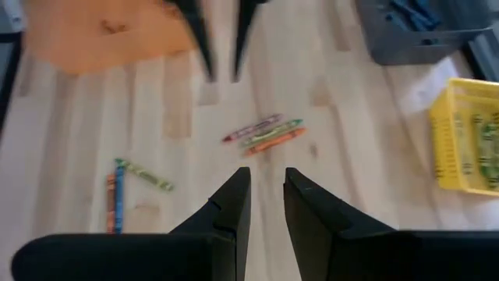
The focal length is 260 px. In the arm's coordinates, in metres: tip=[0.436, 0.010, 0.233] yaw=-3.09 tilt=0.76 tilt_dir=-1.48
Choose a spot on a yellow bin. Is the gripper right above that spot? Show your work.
Yellow bin: pixel (468, 97)
Spot straight below the gripper: (263, 225)
Gap right in the image ≈ 0.295 m
Gap up in the image ≈ 0.168 m
Image right, in the arm's axes = (cos(yaw), sin(yaw)) = (cos(-3.09), sin(-3.09)) = (-0.999, -0.052)
Image up, in the arm's axes = (-sin(yaw), cos(yaw)) = (0.052, -0.999)
Move = gap right × image right + gap up × image up = 0.295 × (-0.999, -0.052) + 0.168 × (0.052, -0.999) = (-0.286, -0.183) m
New position = tip + move = (0.436, 0.010) + (-0.286, -0.183) = (0.150, -0.173) m
Distance to move = √((-0.286)² + (-0.183)²) = 0.340 m
Lined up (within 0.02 m)? 0.340 ≥ 0.02, so no
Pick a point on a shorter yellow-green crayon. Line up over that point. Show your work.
Shorter yellow-green crayon: pixel (160, 183)
Spot straight below the gripper: (263, 225)
Gap right in the image ≈ -0.135 m
Gap up in the image ≈ 0.052 m
Image right, in the arm's axes = (cos(yaw), sin(yaw)) = (cos(-3.09), sin(-3.09)) = (-0.999, -0.052)
Image up, in the arm's axes = (-sin(yaw), cos(yaw)) = (0.052, -0.999)
Move = gap right × image right + gap up × image up = -0.135 × (-0.999, -0.052) + 0.052 × (0.052, -0.999) = (0.138, -0.045) m
New position = tip + move = (0.436, 0.010) + (0.138, -0.045) = (0.574, -0.035) m
Distance to move = √(0.138² + (-0.045)²) = 0.145 m
Lined up before moving (within 0.02 m)? 0.145 ≥ 0.02, so no
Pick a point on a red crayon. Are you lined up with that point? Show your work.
Red crayon: pixel (273, 119)
Spot straight below the gripper: (263, 225)
Gap right in the image ≈ 0.018 m
Gap up in the image ≈ 0.147 m
Image right, in the arm's axes = (cos(yaw), sin(yaw)) = (cos(-3.09), sin(-3.09)) = (-0.999, -0.052)
Image up, in the arm's axes = (-sin(yaw), cos(yaw)) = (0.052, -0.999)
Move = gap right × image right + gap up × image up = 0.018 × (-0.999, -0.052) + 0.147 × (0.052, -0.999) = (-0.010, -0.148) m
New position = tip + move = (0.436, 0.010) + (-0.010, -0.148) = (0.426, -0.138) m
Distance to move = √((-0.010)² + (-0.148)²) = 0.148 m
Lined up (within 0.02 m)? 0.148 ≥ 0.02, so no
